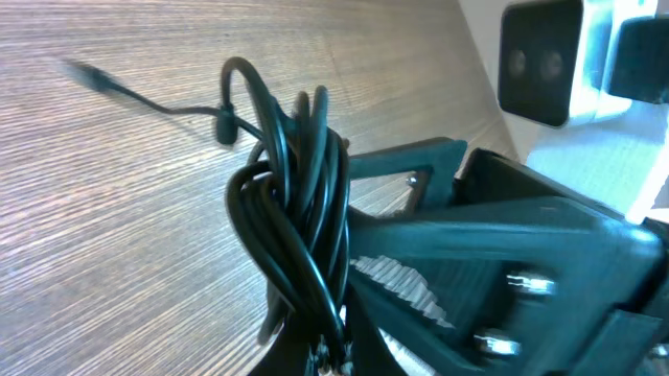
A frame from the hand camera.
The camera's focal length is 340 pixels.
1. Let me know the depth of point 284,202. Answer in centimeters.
Roughly 8.2 cm from the viewpoint.
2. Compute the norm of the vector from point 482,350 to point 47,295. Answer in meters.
Close to 0.228 m.
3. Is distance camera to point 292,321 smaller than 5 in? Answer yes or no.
yes
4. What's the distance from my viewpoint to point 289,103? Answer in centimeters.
It's roughly 34.2 cm from the lens.
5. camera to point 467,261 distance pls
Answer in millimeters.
Close to 96 mm.
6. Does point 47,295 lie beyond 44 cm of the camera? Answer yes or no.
no
